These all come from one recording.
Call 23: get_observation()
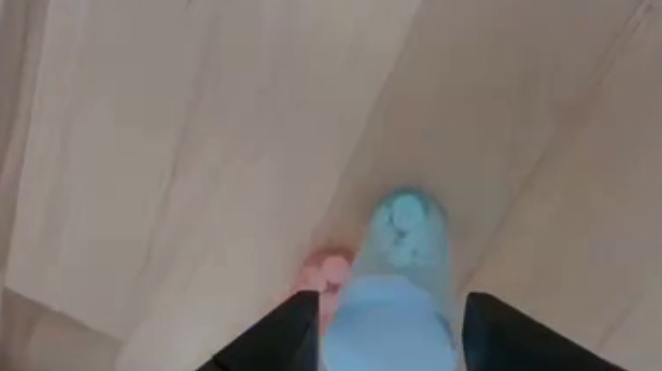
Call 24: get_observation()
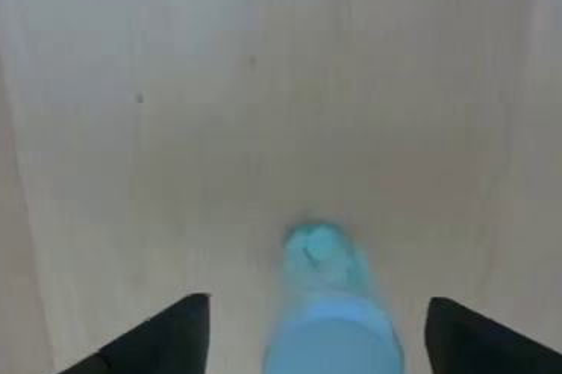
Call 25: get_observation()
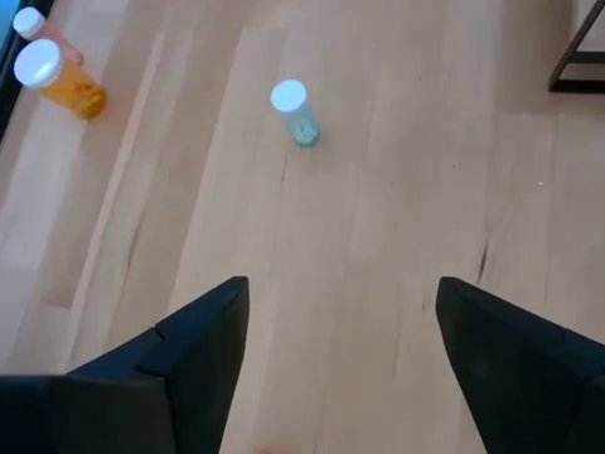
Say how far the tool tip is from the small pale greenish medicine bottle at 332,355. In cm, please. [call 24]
2.1 cm.
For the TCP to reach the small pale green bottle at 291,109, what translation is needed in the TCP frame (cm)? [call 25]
2.0 cm to the left, 3.8 cm up, 20.7 cm forward.
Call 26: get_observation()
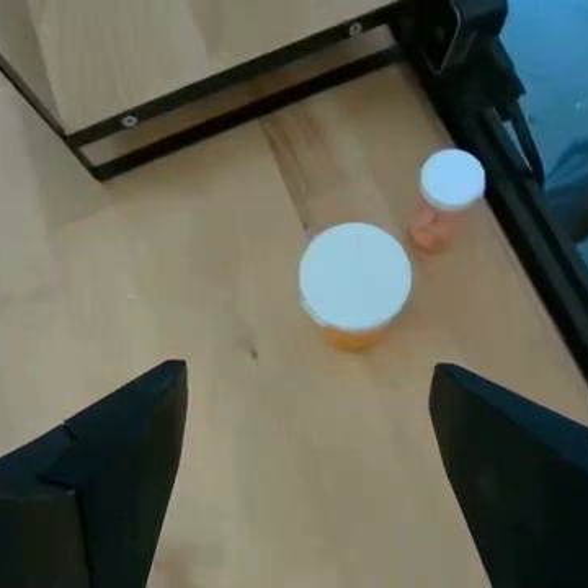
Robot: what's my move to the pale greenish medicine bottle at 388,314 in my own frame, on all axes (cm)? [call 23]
0.1 cm to the left, 0.3 cm up, 0.2 cm back.
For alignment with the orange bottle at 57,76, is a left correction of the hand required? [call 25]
Yes.
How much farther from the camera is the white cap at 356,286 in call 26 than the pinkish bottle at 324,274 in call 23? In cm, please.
3.7 cm.
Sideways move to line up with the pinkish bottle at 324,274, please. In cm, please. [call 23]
1.6 cm to the left.
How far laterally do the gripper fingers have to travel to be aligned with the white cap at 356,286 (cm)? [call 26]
2.7 cm to the right.
